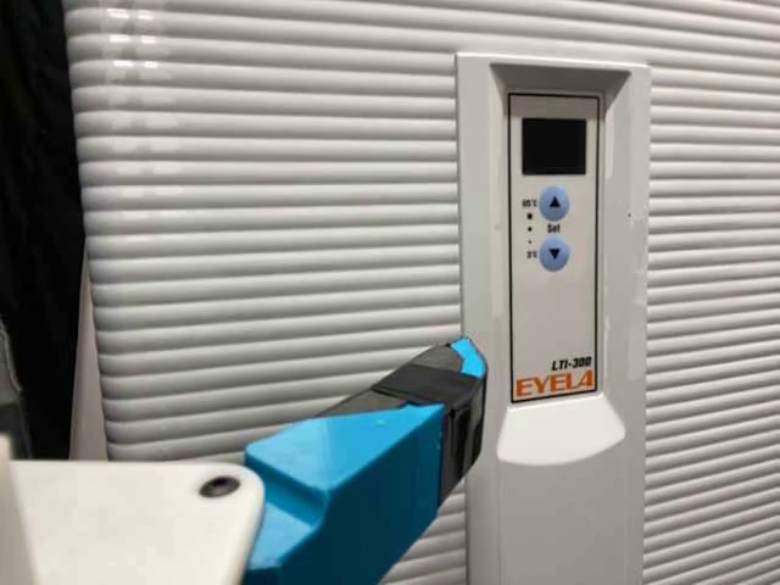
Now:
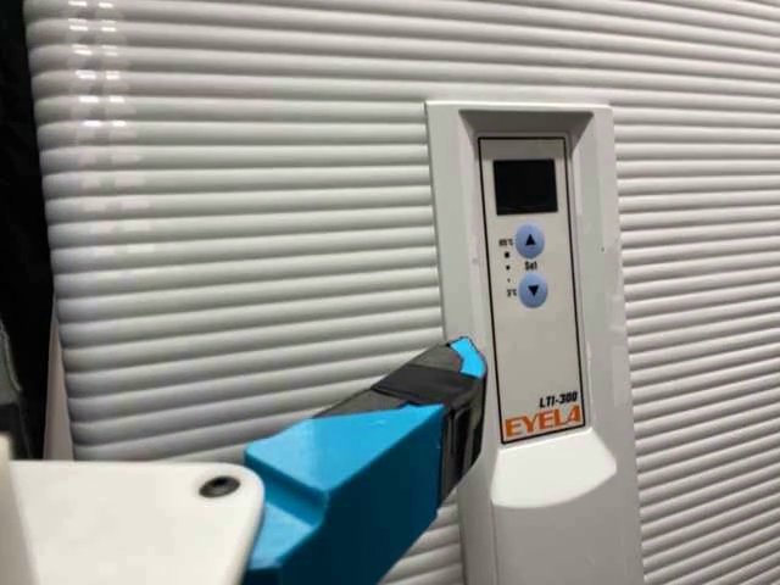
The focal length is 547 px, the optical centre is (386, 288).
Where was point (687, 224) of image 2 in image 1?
[721, 194]
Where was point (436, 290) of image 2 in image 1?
[455, 249]
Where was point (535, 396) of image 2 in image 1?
[548, 358]
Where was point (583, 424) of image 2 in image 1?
[594, 389]
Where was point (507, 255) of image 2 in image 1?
[530, 216]
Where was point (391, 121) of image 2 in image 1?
[419, 73]
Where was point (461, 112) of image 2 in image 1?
[492, 66]
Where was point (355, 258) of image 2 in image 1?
[375, 213]
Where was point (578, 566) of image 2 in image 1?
[579, 524]
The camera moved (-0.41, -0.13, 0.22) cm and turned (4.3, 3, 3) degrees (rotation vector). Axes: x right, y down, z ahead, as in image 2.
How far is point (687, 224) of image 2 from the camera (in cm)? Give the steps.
Match in image 1: (721, 194)
Lens distortion: small
With the camera's turn undone = (721, 194) rotated by (-4.3, -3, -3) degrees = (675, 222)
Disparity in x = 675 - 687 = -12 px
Pixels from centre = 675 - 386 = 289 px
Depth = (focal length * move right - pixels from centre * move ahead) / disparity = (547 * (-0.41) - 289 * 0.22) / (-12) = (-224.27 - 63.58) / (-12) = -287.85 / (-12) = 24.0 cm
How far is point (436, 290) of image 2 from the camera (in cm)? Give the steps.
Match in image 1: (455, 249)
Lens distortion: small
With the camera's turn undone = (455, 249) rotated by (-4.3, -3, -3) degrees = (425, 287)
Disparity in x = 425 - 436 = -11 px
Pixels from centre = 425 - 386 = 39 px
Depth = (focal length * move right - pixels from centre * move ahead) / disparity = (547 * (-0.41) - 39 * 0.22) / (-11) = (-224.27 - 8.58) / (-11) = -232.85 / (-11) = 21.2 cm
